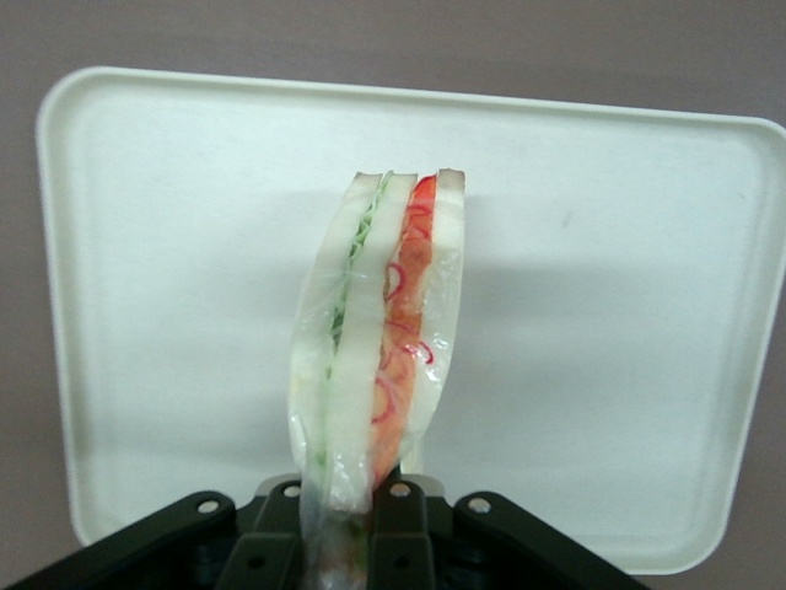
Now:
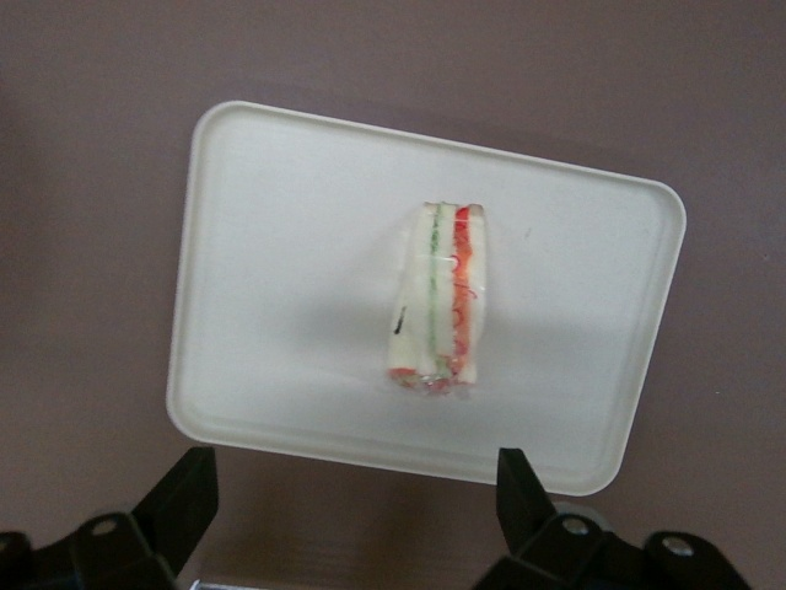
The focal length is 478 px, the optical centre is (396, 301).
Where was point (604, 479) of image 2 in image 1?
[701, 549]
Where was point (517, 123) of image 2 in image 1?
[535, 53]
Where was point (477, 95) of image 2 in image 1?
[469, 15]
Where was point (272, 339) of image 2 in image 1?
[210, 416]
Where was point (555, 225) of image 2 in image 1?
[606, 202]
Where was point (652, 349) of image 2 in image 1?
[757, 363]
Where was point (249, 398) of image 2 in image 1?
hidden
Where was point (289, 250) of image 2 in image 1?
[215, 285]
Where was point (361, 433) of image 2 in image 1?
hidden
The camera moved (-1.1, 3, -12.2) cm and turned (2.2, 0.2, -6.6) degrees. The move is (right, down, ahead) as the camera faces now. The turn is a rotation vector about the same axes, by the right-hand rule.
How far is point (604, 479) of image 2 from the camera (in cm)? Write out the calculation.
In image 1: (701, 549)
Lens distortion: small
Without the rotation = (701, 549) rotated by (-2.2, -0.2, 6.6) degrees = (673, 607)
Disparity in y = 607 - 479 = 128 px
Pixels from centre = 607 - 301 = 306 px
Depth = (focal length * move down - pixels from centre * move ahead) / disparity = (478 * 3 - 306 * (-12.2)) / 128 = (1434 - (-3733.2)) / 128 = 5167.2 / 128 = 40.4 cm
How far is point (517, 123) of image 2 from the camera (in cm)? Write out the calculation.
In image 1: (535, 53)
Lens distortion: small
Without the rotation = (535, 53) rotated by (-2.2, -0.2, 6.6) degrees = (557, 93)
Disparity in x = 557 - 517 = 40 px
Pixels from centre = 557 - 396 = 161 px
Depth = (focal length * move right - pixels from centre * move ahead) / disparity = (478 * (-1.1) - 161 * (-12.2)) / 40 = (-525.8 - (-1964.2)) / 40 = 1438.4 / 40 = 36.0 cm
